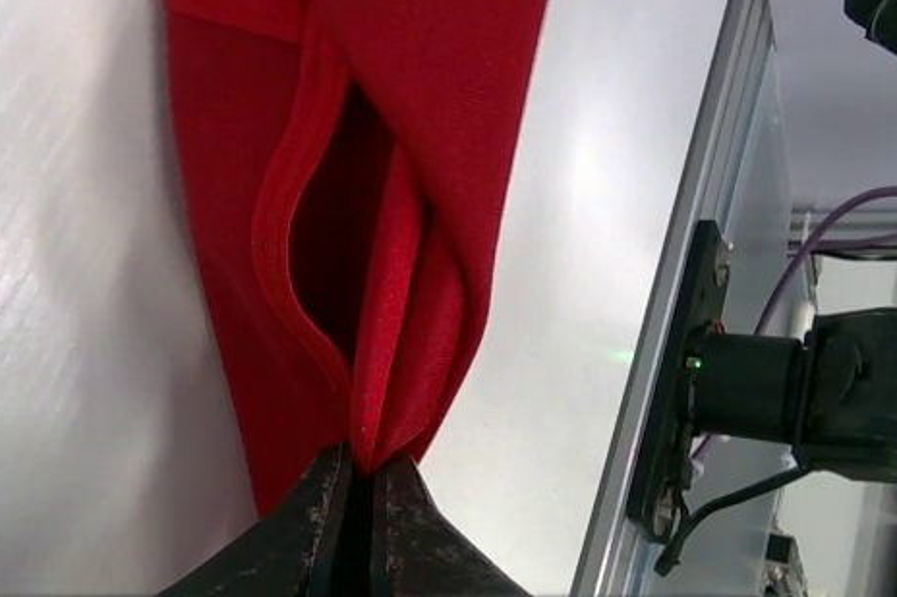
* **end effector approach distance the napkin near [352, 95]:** 3.6 cm.
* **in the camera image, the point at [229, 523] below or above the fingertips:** Below.
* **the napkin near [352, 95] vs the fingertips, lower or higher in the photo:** Higher.
